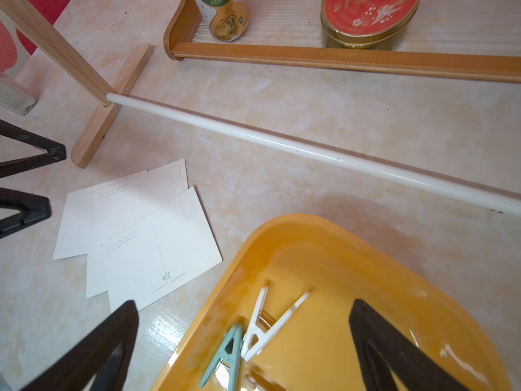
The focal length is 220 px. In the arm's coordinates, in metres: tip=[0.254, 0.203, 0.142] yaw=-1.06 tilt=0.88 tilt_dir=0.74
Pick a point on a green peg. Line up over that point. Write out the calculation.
Green peg: at (229, 352)
Going straight down, the gripper lands at: (277, 297)
Error right in the picture ≈ -0.045 m
Error up in the picture ≈ -0.043 m
Picture right, in the arm's axes = (cos(yaw), sin(yaw)) = (cos(-1.06), sin(-1.06)) = (0.489, -0.872)
Picture up, in the arm's axes = (-sin(yaw), cos(yaw)) = (0.872, 0.489)
Move = error right × picture right + error up × picture up = -0.045 × (0.489, -0.872) + (-0.043) × (0.872, 0.489) = (-0.060, 0.018) m
New position = tip + move = (0.254, 0.203) + (-0.060, 0.018) = (0.194, 0.221) m
Distance to move = √((-0.060)² + 0.018²) = 0.063 m
Lined up before moving (within 0.02 m)? 0.063 ≥ 0.02, so no
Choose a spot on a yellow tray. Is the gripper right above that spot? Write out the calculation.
Yellow tray: at (367, 257)
Going straight down, the gripper lands at: (277, 297)
Error right in the picture ≈ 0.070 m
Error up in the picture ≈ 0.027 m
Picture right, in the arm's axes = (cos(yaw), sin(yaw)) = (cos(-1.06), sin(-1.06)) = (0.489, -0.872)
Picture up, in the arm's axes = (-sin(yaw), cos(yaw)) = (0.872, 0.489)
Move = error right × picture right + error up × picture up = 0.070 × (0.489, -0.872) + 0.027 × (0.872, 0.489) = (0.058, -0.048) m
New position = tip + move = (0.254, 0.203) + (0.058, -0.048) = (0.312, 0.155) m
Distance to move = √(0.058² + (-0.048)²) = 0.075 m
Lined up (within 0.02 m)? 0.075 ≥ 0.02, so no
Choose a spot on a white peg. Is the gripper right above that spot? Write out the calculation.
White peg: at (254, 321)
Going straight down, the gripper lands at: (277, 297)
Error right in the picture ≈ -0.021 m
Error up in the picture ≈ -0.019 m
Picture right, in the arm's axes = (cos(yaw), sin(yaw)) = (cos(-1.06), sin(-1.06)) = (0.489, -0.872)
Picture up, in the arm's axes = (-sin(yaw), cos(yaw)) = (0.872, 0.489)
Move = error right × picture right + error up × picture up = -0.021 × (0.489, -0.872) + (-0.019) × (0.872, 0.489) = (-0.027, 0.009) m
New position = tip + move = (0.254, 0.203) + (-0.027, 0.009) = (0.227, 0.212) m
Distance to move = √((-0.027)² + 0.009²) = 0.028 m
Lined up (within 0.02 m)? 0.028 ≥ 0.02, so no
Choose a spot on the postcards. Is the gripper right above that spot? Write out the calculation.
Postcards: at (144, 230)
Going straight down, the gripper lands at: (277, 297)
Error right in the picture ≈ -0.164 m
Error up in the picture ≈ 0.069 m
Picture right, in the arm's axes = (cos(yaw), sin(yaw)) = (cos(-1.06), sin(-1.06)) = (0.489, -0.872)
Picture up, in the arm's axes = (-sin(yaw), cos(yaw)) = (0.872, 0.489)
Move = error right × picture right + error up × picture up = -0.164 × (0.489, -0.872) + 0.069 × (0.872, 0.489) = (-0.020, 0.177) m
New position = tip + move = (0.254, 0.203) + (-0.020, 0.177) = (0.234, 0.380) m
Distance to move = √((-0.020)² + 0.177²) = 0.178 m
Lined up (within 0.02 m)? 0.178 ≥ 0.02, so no
